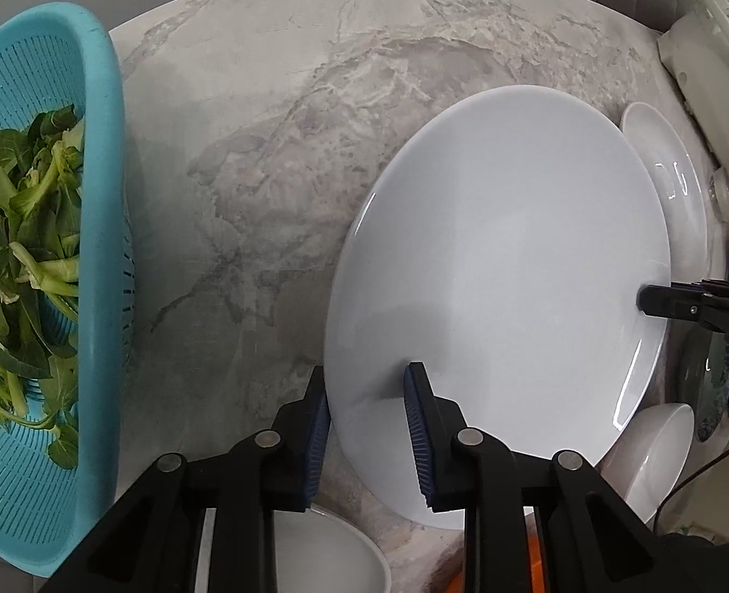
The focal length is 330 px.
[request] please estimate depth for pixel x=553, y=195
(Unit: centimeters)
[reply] I'd estimate 13.8 centimeters.
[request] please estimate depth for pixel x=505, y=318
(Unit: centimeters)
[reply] I'd estimate 14.3 centimeters.
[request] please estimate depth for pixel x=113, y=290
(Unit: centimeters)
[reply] I'd estimate 6.2 centimeters.
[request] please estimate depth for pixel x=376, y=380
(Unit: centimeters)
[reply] I'd estimate 12.3 centimeters.
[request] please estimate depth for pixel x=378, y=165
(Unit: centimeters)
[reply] I'd estimate 16.9 centimeters.
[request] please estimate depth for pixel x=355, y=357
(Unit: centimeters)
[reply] I'd estimate 11.8 centimeters.
